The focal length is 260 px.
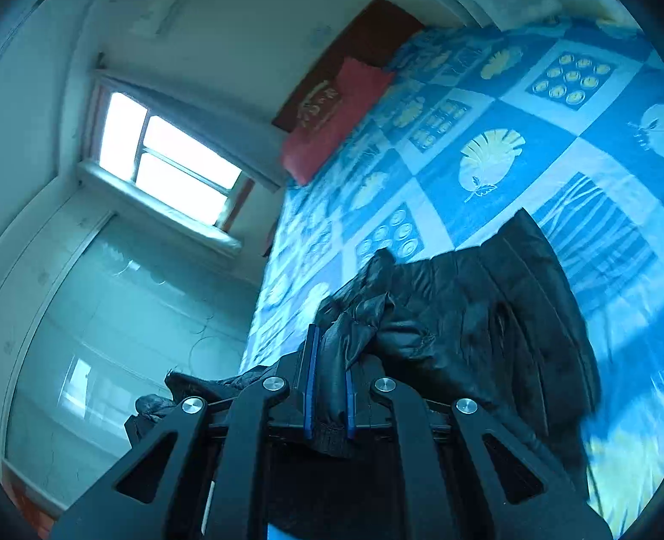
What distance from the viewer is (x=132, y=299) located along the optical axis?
1.805 m

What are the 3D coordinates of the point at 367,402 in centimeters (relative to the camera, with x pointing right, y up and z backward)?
(1.1, -3.9, -7.1)

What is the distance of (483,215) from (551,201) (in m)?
0.106

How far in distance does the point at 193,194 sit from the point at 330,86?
1.589 metres

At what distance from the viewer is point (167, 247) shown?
7.518 ft

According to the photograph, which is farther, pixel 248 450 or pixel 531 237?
pixel 531 237

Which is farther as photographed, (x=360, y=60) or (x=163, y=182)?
(x=163, y=182)

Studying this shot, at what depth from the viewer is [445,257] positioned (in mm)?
310

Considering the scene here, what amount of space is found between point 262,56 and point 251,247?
1653 mm

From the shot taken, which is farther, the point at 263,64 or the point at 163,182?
the point at 163,182

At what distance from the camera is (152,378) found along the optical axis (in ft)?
5.264

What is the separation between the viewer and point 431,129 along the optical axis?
520 millimetres

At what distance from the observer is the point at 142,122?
155.3 centimetres

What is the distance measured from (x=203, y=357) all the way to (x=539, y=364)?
2.351 m

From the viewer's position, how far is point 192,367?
1.885m

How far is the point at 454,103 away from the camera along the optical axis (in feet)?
1.555

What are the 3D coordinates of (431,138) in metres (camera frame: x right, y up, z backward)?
(0.222, 0.292, -0.506)

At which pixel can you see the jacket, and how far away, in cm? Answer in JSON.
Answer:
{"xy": [480, 318], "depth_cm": 21.6}
